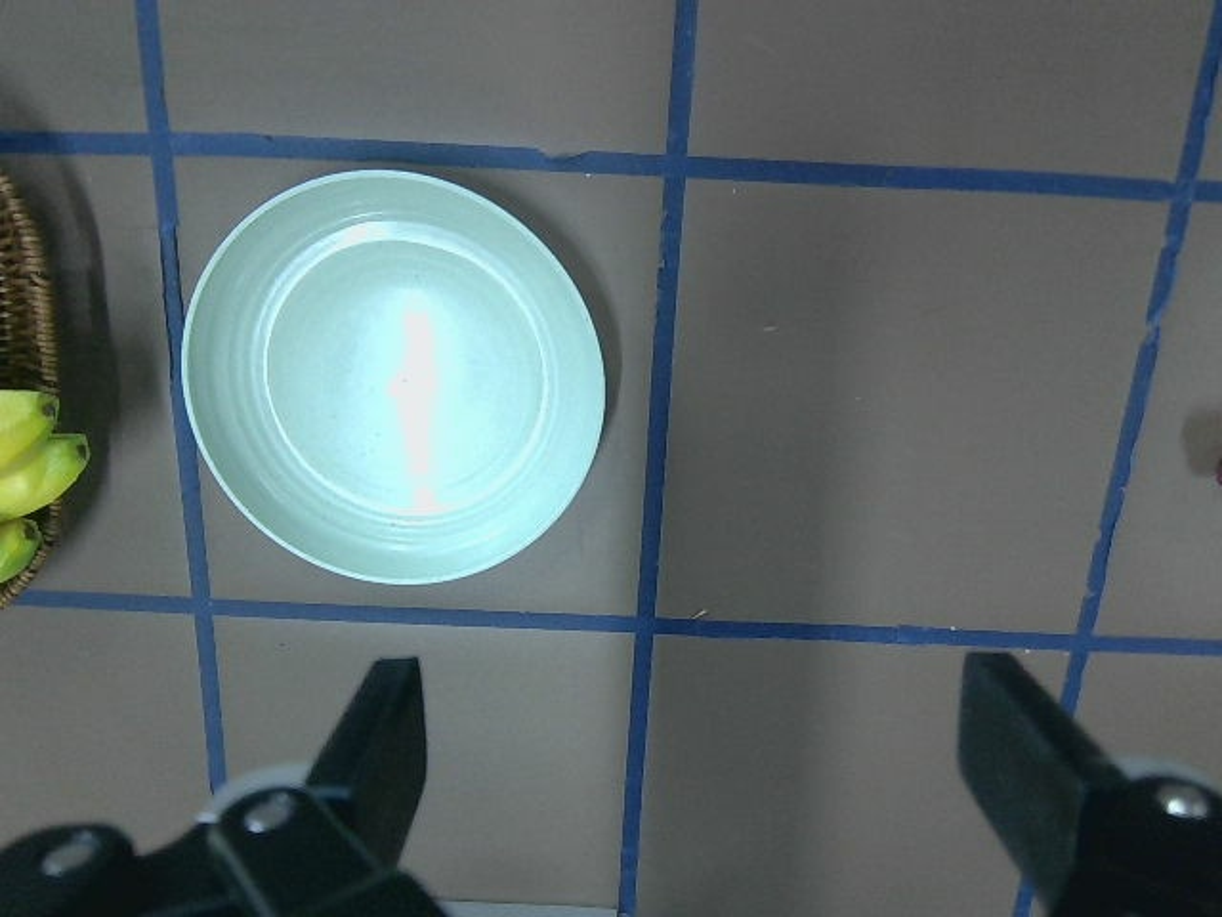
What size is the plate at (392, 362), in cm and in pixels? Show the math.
Real size ≈ 19.8 cm
Edge pixels: (239, 224), (544, 530)
Apparent size = √((544 − 239)² + (530 − 224)²) = 432 px
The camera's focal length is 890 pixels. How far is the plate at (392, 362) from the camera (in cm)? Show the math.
Depth = focal length × real size / apparent size = 890 × 19.8 / 432 = 40.8 cm
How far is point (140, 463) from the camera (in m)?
0.459
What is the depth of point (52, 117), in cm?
41.0
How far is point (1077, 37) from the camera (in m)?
0.400
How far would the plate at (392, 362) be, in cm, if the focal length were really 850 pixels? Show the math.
Depth = focal length × real size / apparent size = 850 × 19.8 / 432 = 39.0 cm
